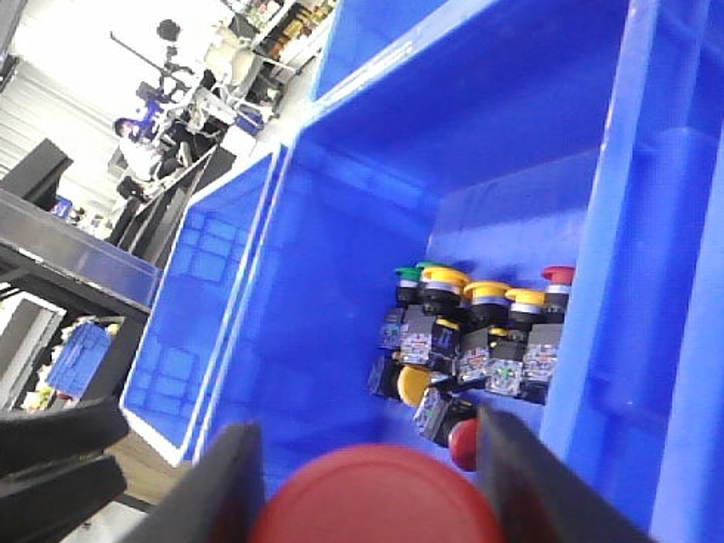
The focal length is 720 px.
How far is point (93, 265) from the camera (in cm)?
103.8
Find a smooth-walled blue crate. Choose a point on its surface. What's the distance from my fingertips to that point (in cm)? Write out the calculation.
Where the fingertips would meet: pixel (370, 471), depth: about 11.7 cm
Smooth-walled blue crate: pixel (207, 267), depth: about 105.4 cm
Forward = object depth - fingertip depth = 105.4 - 11.7 = 93.7 cm
Right of the fingertips: about -23.2 cm
Down from the fingertips: about -4.3 cm
Total distance = sqrt(forward^2 + right^2 + down^2) = sqrt(93.7^2 + (-23.2)^2 + (-4.3)^2) = 96.6 cm
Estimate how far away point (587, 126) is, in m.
0.490
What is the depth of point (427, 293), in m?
0.571
